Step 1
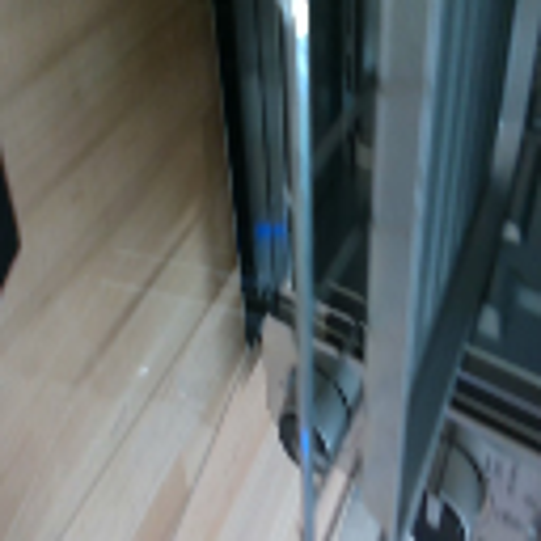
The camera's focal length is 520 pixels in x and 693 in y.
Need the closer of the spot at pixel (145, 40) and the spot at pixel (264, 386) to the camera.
The spot at pixel (145, 40).

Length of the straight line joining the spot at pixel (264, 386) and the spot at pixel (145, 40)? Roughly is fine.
Around 20 centimetres.

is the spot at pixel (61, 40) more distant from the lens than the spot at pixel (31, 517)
No.

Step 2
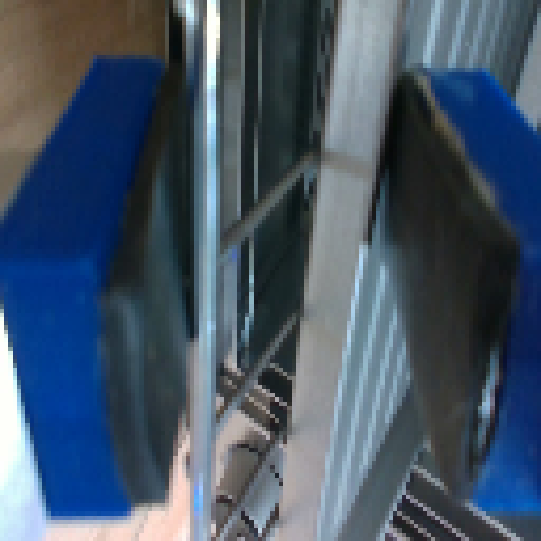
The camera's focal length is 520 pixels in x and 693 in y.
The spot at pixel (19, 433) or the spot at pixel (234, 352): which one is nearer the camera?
The spot at pixel (19, 433).

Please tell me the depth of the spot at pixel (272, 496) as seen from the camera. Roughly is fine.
Around 24 centimetres.

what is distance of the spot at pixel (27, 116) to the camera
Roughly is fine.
Around 14 centimetres.

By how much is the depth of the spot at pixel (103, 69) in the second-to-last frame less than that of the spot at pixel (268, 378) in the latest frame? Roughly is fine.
7 centimetres.

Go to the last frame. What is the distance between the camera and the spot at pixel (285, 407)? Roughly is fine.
Around 24 centimetres.

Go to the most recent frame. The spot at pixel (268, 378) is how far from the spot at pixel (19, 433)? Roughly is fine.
Around 10 centimetres.

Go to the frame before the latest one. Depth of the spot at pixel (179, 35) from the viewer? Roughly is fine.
Around 20 centimetres.

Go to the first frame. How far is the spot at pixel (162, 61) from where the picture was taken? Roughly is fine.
Around 19 centimetres.

